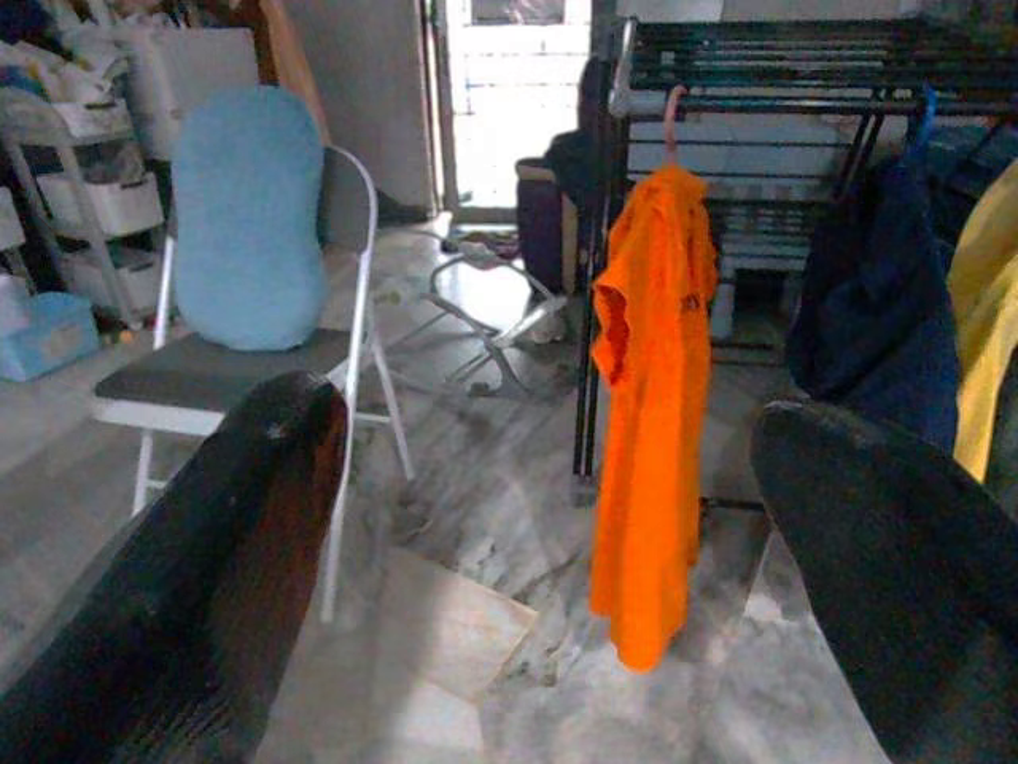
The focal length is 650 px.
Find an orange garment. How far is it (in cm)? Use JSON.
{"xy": [656, 285], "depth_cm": 71.0}
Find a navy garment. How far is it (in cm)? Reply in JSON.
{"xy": [870, 341], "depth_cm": 64.7}
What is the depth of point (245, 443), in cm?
7.3
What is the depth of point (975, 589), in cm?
6.1
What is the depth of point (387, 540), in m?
1.243
